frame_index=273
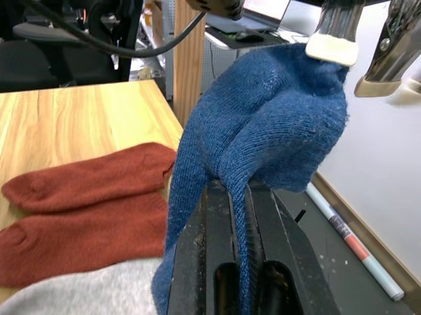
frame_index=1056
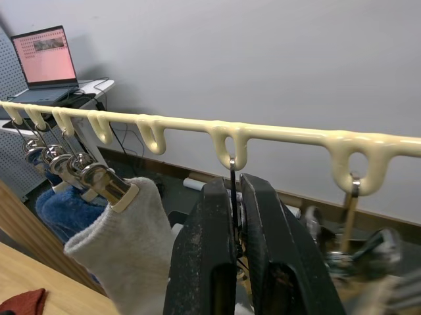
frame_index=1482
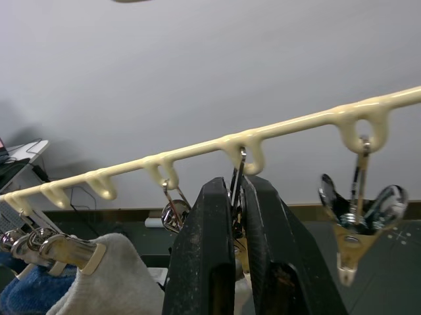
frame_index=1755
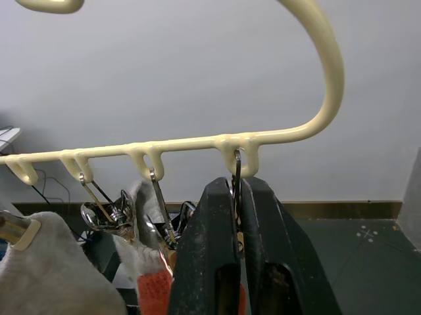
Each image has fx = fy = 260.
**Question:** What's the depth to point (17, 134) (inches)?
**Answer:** roughly 35.9in

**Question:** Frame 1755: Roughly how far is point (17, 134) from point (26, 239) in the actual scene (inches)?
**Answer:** roughly 35.8in

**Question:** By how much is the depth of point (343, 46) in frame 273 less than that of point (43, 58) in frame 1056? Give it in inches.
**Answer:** 37.7in

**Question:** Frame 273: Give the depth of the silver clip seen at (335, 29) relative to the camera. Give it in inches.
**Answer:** roughly 4.3in

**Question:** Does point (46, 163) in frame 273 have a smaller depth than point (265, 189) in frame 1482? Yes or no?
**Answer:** no

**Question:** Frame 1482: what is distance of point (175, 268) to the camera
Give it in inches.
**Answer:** roughly 2.5in

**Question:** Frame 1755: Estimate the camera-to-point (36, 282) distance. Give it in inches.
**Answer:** roughly 8.1in

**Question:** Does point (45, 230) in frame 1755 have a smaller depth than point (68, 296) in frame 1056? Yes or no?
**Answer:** yes

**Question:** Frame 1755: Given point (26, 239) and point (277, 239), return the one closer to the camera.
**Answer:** point (277, 239)

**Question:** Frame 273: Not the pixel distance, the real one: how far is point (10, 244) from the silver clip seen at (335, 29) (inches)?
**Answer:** roughly 11.7in

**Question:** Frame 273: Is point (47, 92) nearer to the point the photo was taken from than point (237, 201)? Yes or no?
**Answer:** no

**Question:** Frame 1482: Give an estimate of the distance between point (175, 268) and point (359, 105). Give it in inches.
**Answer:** roughly 3.5in

